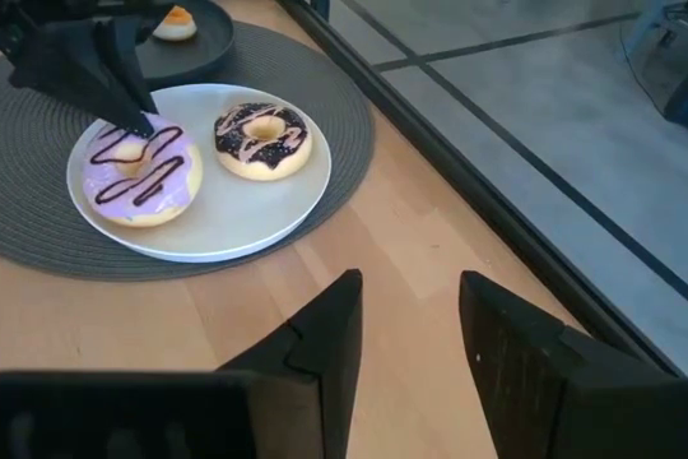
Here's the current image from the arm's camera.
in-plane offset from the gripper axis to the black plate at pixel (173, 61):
Left 21.5cm; up 6.8cm
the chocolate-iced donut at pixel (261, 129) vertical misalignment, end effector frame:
Up 1.2cm
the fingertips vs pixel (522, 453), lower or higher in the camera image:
Higher
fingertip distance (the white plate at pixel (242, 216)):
23.4cm
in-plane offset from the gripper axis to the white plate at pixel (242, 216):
Left 10.9cm; down 4.6cm
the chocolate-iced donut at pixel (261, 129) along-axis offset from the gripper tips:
26.0cm
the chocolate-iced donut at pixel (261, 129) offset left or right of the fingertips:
Left 10.3cm
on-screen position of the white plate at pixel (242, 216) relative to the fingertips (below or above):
Above
